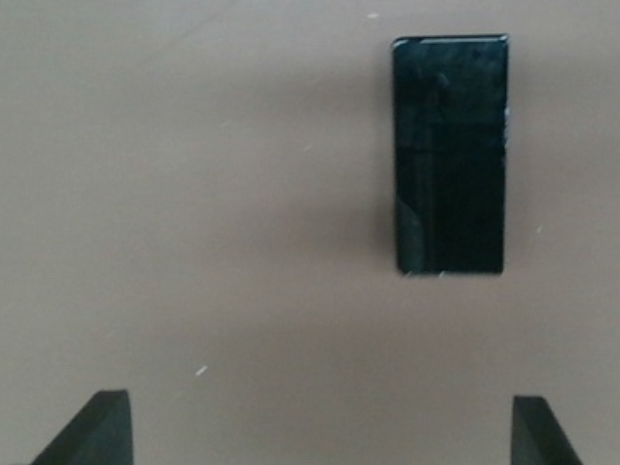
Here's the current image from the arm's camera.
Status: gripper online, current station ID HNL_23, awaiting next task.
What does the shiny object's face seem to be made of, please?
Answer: It seems to be made of glass or glossy plastic.
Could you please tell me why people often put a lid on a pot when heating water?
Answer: A lid keeps heat and steam in, so the water boils faster.
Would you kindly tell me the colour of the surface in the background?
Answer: The surface is a brownish beige.
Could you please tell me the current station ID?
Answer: The station ID is HNL_23.
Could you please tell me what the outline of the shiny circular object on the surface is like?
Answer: Rectangular
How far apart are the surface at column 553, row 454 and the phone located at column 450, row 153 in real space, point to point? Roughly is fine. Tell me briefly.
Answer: Looks like 29 centimetres.
